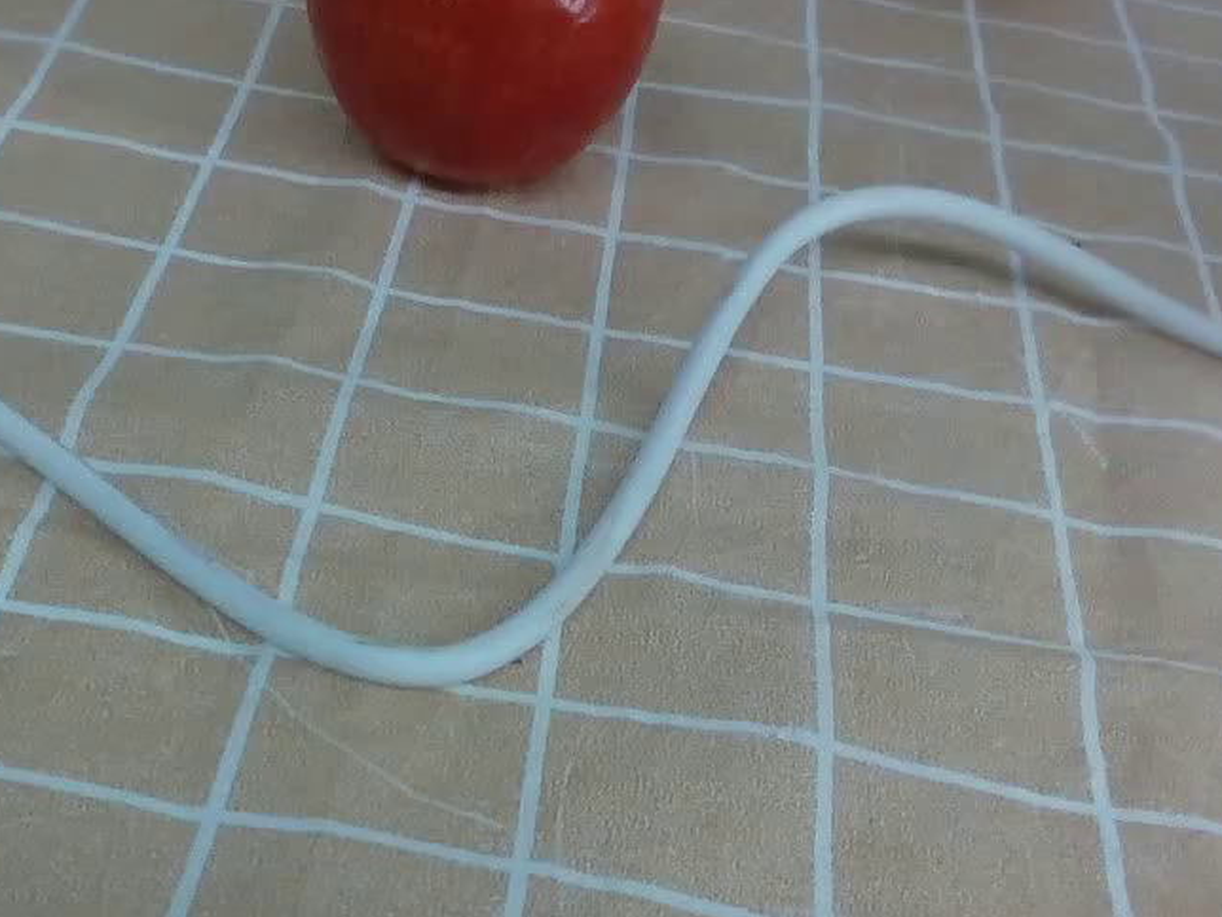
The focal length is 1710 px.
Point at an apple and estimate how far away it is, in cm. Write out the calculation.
Location: (479, 74)
Endpoints: (333, 90), (630, 90)
Apparent size = 630 - 333 = 297 px
True size ≈ 6.5 cm
Depth = focal length × true size / apparent size = 1710 × 6.5 / 297 = 37.4 cm
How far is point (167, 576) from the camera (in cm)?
28.4
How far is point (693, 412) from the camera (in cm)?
33.8
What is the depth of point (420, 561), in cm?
29.8
